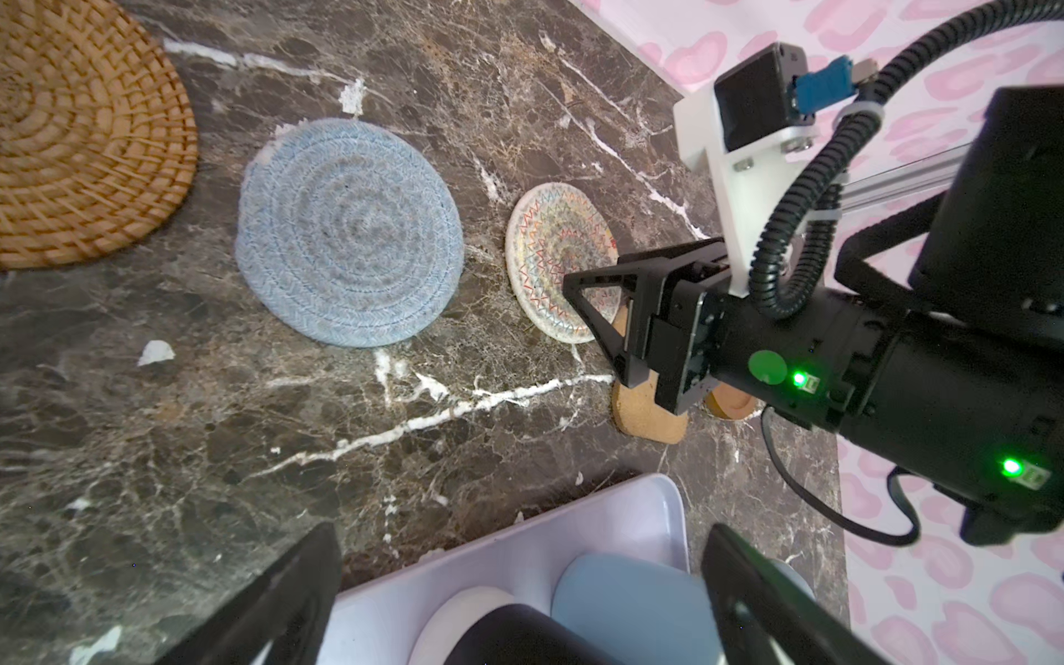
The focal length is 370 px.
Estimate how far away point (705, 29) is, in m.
0.362
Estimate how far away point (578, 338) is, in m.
0.262
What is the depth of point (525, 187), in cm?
25.5
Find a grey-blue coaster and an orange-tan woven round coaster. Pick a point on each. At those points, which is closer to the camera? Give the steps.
Grey-blue coaster: at (349, 236), depth ~ 18.1 cm
Orange-tan woven round coaster: at (97, 126), depth ~ 13.6 cm
Comparison: 13.6 < 18.1
Closer to the camera: orange-tan woven round coaster
